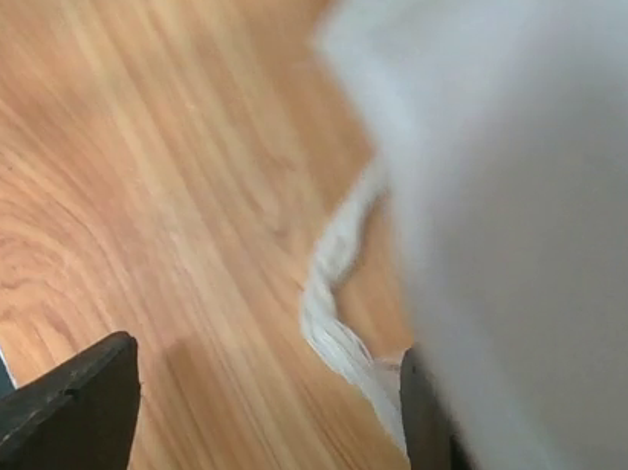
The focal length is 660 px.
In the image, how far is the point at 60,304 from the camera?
0.17 meters

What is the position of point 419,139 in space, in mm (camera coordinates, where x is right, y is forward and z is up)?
(27, 173, 25)

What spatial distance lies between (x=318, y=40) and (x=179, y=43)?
3.7 centimetres

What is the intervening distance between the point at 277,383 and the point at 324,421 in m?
0.01

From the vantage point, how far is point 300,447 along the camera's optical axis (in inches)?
6.46

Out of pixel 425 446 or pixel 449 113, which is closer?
pixel 425 446

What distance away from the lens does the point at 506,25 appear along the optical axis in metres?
0.18

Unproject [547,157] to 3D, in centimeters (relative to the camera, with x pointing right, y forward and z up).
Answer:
(6.0, 17.2, 2.0)

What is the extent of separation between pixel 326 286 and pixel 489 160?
5.3 cm

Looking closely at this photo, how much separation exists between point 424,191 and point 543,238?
33 mm

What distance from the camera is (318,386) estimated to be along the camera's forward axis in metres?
0.17

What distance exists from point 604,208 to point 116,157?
0.418 feet

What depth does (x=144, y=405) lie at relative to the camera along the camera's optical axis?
165 mm

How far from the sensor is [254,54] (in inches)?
7.01

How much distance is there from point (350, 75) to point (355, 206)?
3.5 cm

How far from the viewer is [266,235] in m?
0.17

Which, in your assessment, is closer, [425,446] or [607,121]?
[425,446]

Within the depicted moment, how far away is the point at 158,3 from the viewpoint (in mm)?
180

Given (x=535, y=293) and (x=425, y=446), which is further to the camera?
(x=535, y=293)

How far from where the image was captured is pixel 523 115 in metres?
0.17

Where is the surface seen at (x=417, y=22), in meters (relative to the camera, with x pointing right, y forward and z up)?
(0.027, 0.178, 0.056)
